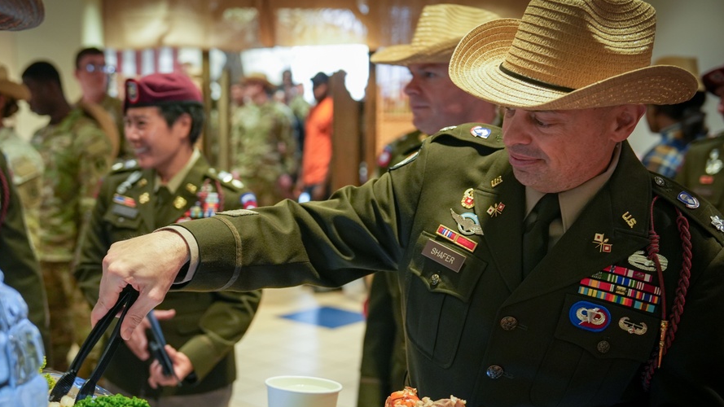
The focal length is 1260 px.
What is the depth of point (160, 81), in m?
2.980
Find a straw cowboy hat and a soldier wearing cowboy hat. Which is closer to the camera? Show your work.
Straw cowboy hat: at (569, 55), depth ~ 182.8 cm
Soldier wearing cowboy hat: at (428, 120), depth ~ 293.3 cm
Depths: 182.8 < 293.3
Answer: straw cowboy hat
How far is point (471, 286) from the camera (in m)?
1.884
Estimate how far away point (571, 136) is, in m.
1.819
